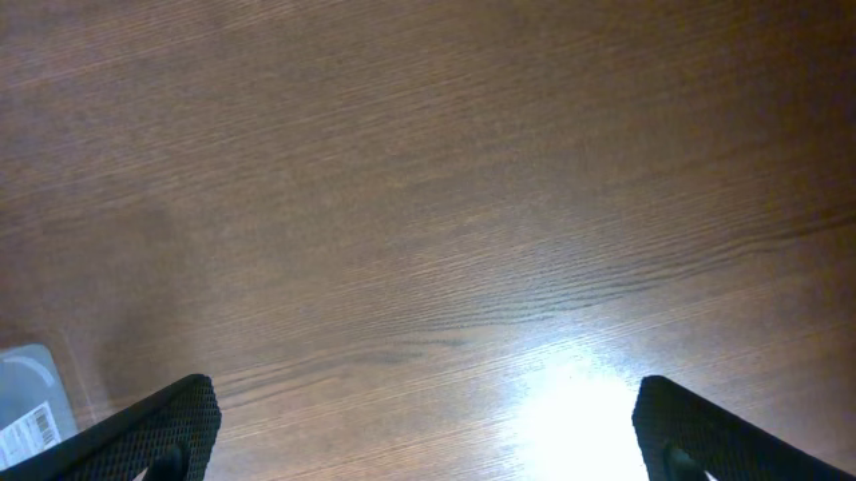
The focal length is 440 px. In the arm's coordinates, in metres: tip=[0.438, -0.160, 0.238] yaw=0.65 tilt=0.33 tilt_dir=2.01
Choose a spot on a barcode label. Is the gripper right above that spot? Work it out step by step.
Barcode label: pixel (31, 434)
Spot straight below the gripper: (403, 250)
Error right in the image ≈ -0.258 m
Error up in the image ≈ -0.122 m
Image right, in the arm's axes = (cos(yaw), sin(yaw)) = (cos(0.65), sin(0.65)) = (0.796, 0.605)
Image up, in the arm's axes = (-sin(yaw), cos(yaw)) = (-0.605, 0.796)
Move = error right · image right + error up · image up = -0.258 · (0.796, 0.605) + (-0.122) · (-0.605, 0.796) = (-0.132, -0.253) m
Target = tip + move = (0.438, -0.160) + (-0.132, -0.253) = (0.306, -0.413) m
Distance to move = √((-0.132)² + (-0.253)²) = 0.285 m
Lined up (within 0.02 m)? 0.285 ≥ 0.02, so no
